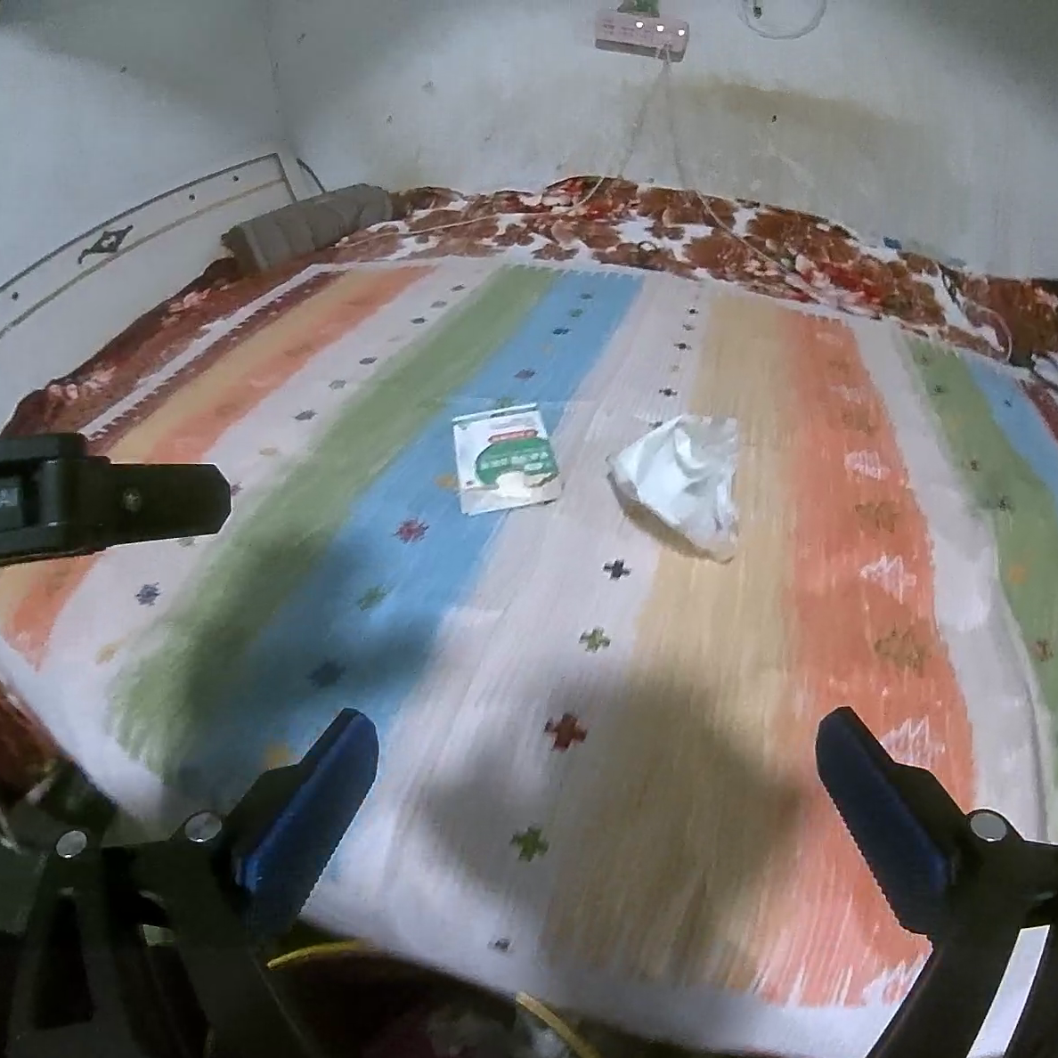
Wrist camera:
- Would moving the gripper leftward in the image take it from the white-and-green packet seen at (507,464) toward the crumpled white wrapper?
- No.
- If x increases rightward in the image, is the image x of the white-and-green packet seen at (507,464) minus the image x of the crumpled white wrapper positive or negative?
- Negative.
